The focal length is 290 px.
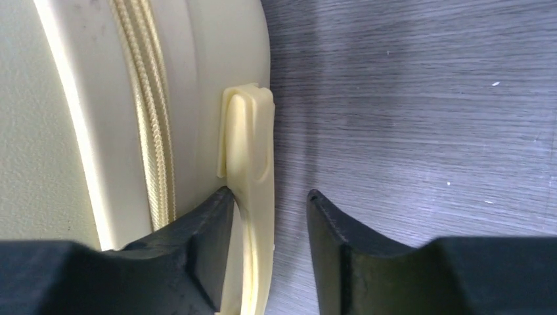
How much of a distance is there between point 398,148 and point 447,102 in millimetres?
36

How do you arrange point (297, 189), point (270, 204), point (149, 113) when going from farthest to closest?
point (297, 189) > point (270, 204) > point (149, 113)

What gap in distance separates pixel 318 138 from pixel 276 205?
0.072 meters

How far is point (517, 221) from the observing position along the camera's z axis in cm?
15.2

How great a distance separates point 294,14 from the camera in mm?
174

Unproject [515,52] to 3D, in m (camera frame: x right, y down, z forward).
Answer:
(0.110, -0.050, 0.128)

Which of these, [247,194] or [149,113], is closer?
[149,113]

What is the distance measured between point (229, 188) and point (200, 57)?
0.202ft

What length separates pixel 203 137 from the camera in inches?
5.13

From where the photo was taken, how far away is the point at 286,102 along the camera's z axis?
19.8cm

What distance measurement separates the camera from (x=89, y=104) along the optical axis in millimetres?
100

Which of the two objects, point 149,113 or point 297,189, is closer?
point 149,113

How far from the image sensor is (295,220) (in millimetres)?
232

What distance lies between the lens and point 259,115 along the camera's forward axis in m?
0.136

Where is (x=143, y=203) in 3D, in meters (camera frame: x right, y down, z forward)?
(-0.057, 0.018, 0.122)

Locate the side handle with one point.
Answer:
(249, 144)

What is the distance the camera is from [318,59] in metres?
0.176

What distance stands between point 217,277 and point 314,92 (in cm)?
13.0
